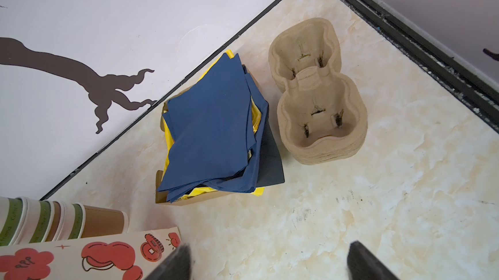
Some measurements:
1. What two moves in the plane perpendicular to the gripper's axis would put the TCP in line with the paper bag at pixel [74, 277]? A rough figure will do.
You'd move 21 cm to the left and 13 cm down.
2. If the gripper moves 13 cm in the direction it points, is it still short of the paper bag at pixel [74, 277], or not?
nope
